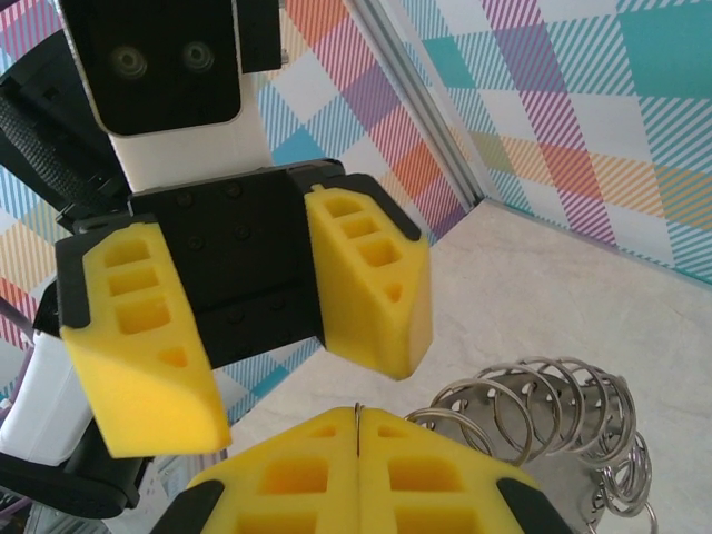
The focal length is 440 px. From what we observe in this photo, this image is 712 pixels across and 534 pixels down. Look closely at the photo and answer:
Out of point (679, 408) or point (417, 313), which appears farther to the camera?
point (679, 408)

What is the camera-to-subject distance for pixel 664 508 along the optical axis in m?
0.41

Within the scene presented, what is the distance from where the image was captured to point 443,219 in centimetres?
95.5

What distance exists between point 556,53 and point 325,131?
40.6 centimetres

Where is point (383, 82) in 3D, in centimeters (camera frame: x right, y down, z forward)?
(5.9, -33.5, 78.7)

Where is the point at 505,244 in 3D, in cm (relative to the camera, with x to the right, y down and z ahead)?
(27.3, -4.3, 77.1)

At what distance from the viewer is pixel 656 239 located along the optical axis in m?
0.57

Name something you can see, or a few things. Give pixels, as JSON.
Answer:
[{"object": "ring coils", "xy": [545, 406]}]

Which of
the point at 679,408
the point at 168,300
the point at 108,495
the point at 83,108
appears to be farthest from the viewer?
the point at 679,408

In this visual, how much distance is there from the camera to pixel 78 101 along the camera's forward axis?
0.606 feet

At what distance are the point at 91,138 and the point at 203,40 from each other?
0.328ft

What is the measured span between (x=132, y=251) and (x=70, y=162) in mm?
110

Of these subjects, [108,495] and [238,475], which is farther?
[108,495]

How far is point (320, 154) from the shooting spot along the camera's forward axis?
2.607 ft

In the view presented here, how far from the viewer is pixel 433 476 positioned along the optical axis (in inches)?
2.83

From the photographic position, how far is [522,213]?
2.682ft

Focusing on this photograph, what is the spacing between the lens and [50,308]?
24.6 cm

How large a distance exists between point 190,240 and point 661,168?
52.7cm
